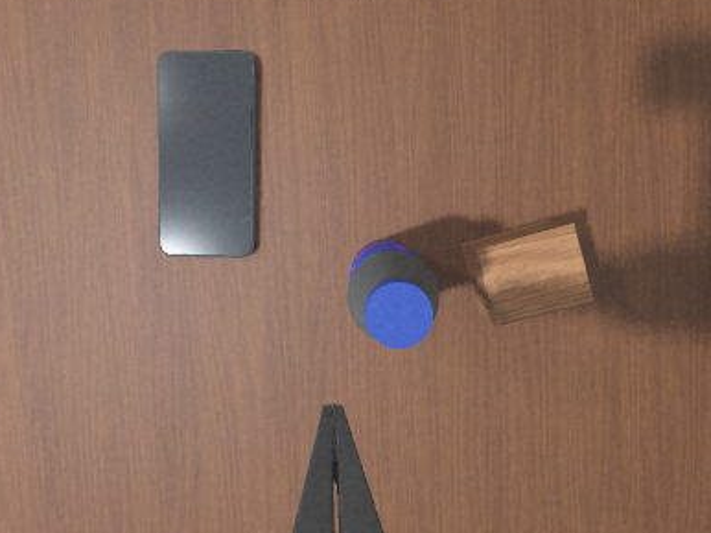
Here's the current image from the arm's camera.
Query: 10 in: is the phone at (207, 152) farther than that from the camera? Return a boolean.
Result: True
Query: 6 in: is the bottle at (393, 299) farther than that from the camera? Return a boolean.
Result: True
Query: 6 in: is the surface at (39, 343) farther than that from the camera? Return a boolean.
Result: True
